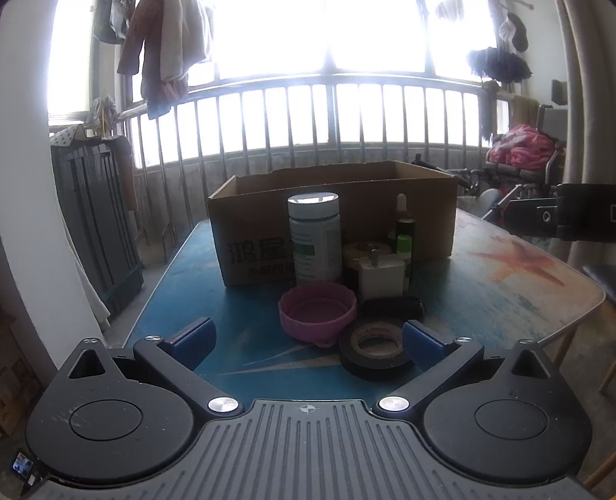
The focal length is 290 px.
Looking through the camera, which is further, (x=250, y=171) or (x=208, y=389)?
(x=250, y=171)

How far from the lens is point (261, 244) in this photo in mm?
320

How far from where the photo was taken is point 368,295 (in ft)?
0.877

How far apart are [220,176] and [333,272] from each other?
5.504 feet

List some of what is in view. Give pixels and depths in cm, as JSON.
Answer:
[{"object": "black tape roll", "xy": [375, 352], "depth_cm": 21.5}, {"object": "white pill bottle", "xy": [313, 234], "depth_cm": 27.0}, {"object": "dropper bottle", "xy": [403, 219], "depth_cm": 28.7}, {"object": "pink lid", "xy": [317, 314], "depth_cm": 26.9}, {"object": "open cardboard box", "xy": [347, 199], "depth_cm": 30.9}, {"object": "table", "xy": [519, 292], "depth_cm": 26.6}]

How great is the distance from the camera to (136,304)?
1.158 metres

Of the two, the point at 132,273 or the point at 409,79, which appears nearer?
the point at 132,273

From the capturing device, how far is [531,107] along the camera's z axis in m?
1.419

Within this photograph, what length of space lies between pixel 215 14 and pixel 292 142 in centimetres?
109.9

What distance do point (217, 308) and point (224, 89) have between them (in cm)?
165.9

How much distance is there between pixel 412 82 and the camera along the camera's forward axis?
1.510 m

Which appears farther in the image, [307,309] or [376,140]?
[376,140]

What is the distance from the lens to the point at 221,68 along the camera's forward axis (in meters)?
1.510

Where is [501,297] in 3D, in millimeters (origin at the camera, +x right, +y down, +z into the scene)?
(209, 48, 264)

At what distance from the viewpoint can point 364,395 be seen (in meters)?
0.182

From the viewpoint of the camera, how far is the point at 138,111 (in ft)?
4.925

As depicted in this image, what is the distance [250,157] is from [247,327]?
164.1 centimetres

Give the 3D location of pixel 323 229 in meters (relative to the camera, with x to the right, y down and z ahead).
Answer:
(0.012, -0.023, 0.269)
